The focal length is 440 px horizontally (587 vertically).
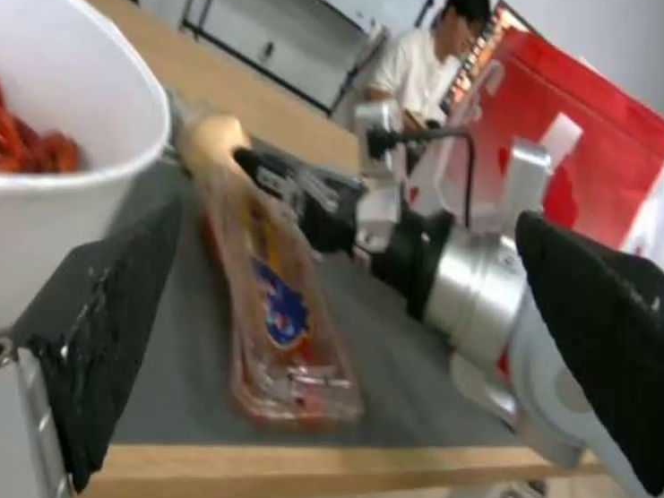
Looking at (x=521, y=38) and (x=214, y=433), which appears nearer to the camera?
(x=214, y=433)

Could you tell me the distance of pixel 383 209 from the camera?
322 mm

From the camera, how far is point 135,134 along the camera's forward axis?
11.04 inches

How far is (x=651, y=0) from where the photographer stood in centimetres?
421.1

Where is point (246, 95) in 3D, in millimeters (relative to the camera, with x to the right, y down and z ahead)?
(-142, -192, 710)

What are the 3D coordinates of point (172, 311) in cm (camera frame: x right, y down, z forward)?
(-11.3, 3.3, 30.3)

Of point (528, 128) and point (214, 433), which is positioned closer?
point (214, 433)

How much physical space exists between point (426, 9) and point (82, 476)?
11.963 feet

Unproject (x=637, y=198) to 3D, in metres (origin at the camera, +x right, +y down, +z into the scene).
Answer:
(0.289, -0.036, 0.421)

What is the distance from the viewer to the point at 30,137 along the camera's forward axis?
0.995ft

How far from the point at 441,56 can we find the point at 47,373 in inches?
96.75

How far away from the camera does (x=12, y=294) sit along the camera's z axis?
21.8cm

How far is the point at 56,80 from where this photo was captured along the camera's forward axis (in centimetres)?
30.8

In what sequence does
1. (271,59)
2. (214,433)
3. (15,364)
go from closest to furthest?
(15,364), (214,433), (271,59)

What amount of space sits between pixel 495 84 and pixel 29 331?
49.0 centimetres

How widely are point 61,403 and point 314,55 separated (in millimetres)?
3400

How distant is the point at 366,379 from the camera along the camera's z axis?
14.75 inches

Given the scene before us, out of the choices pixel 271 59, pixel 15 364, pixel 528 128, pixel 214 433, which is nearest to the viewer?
pixel 15 364

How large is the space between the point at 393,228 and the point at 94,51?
0.239m

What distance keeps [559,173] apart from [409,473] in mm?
266

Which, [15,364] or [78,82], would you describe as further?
[78,82]

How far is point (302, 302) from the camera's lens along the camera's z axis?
0.348 meters

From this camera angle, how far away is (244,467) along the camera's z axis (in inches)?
10.42
